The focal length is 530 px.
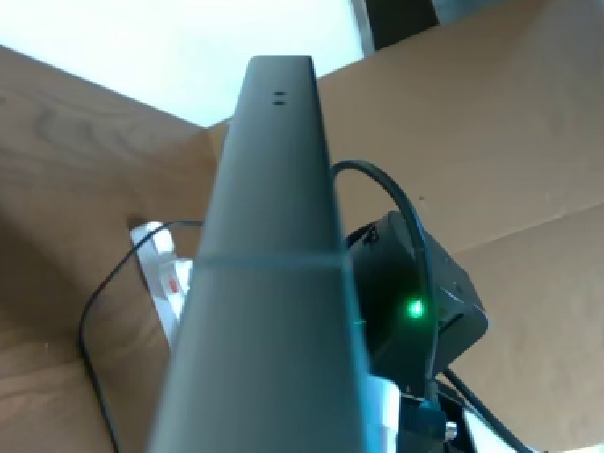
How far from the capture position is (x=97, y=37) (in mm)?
611

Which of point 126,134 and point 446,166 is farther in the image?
point 446,166

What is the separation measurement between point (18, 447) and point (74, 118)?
15.40 inches

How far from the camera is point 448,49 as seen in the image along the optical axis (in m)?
0.981

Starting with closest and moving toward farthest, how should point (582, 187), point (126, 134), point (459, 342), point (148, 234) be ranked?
1. point (459, 342)
2. point (148, 234)
3. point (126, 134)
4. point (582, 187)

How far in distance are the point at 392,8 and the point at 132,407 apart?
2.708ft

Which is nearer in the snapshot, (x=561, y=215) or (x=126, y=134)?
(x=126, y=134)

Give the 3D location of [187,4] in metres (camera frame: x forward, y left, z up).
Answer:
(0.617, 0.136, 0.264)

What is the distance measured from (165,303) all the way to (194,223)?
226mm

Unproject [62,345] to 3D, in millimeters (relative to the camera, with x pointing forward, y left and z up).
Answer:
(475, 220, -109)

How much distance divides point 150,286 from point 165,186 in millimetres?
218

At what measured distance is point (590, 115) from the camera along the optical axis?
36.49 inches

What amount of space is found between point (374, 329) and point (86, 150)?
0.517m

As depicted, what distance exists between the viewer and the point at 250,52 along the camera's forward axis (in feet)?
2.718

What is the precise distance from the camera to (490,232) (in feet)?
3.169

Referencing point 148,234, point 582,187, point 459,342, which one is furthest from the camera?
point 582,187

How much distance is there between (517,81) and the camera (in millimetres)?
953

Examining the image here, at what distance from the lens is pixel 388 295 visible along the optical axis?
0.231 meters

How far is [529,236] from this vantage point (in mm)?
953

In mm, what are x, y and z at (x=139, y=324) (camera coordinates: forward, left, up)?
(611, 191, -115)

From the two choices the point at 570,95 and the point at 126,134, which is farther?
the point at 570,95

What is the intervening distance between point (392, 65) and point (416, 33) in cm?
8.4

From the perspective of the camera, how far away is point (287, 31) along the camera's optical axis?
2.629 feet
